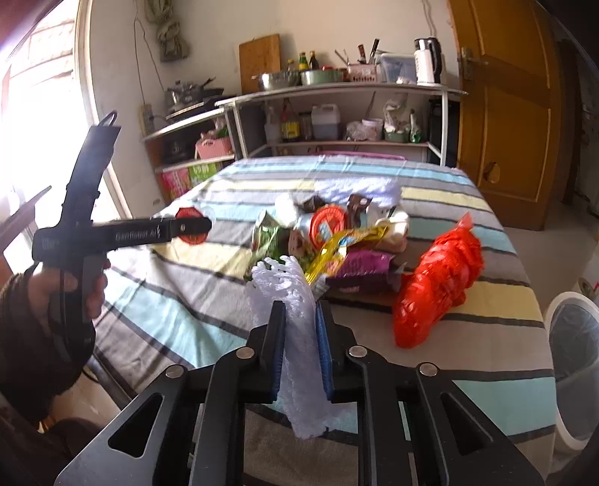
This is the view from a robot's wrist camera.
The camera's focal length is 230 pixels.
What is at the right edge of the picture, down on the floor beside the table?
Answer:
It is a white waste bin with a liner in it.
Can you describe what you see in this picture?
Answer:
Your gripper is holding a crumpled translucent plastic bag over a table with a striped cloth and a pile of colourful wrappers, while a person's hand holds a black device on the left and kitchen shelves stand behind.
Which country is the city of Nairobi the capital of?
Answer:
Nairobi is the capital of Kenya.
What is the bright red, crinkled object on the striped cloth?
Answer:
It is a scrunched-up red plastic bag.
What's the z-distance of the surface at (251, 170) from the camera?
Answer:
The depth is 50.4 cm.
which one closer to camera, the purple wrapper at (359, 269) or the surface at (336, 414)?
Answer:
The surface at (336, 414).
